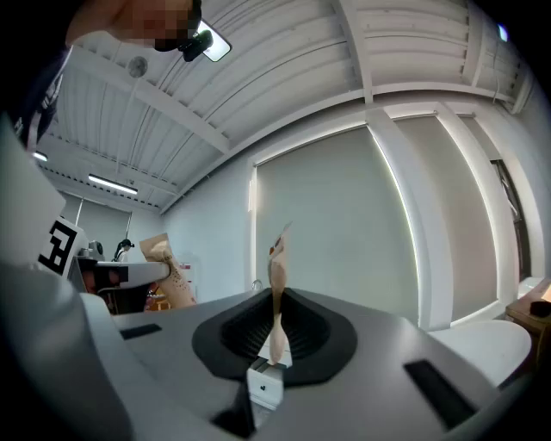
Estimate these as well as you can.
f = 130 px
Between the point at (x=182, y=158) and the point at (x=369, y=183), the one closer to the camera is the point at (x=369, y=183).
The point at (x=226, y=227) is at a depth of one hundred seventy centimetres.
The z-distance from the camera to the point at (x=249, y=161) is one hundred eighty centimetres.
